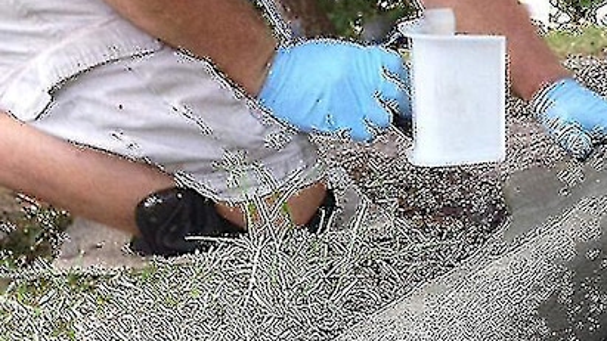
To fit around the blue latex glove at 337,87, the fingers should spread 0.4 feet.
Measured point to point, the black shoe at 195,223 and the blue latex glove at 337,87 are 0.9 feet apart.
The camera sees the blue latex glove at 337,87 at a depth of 6.1 feet.
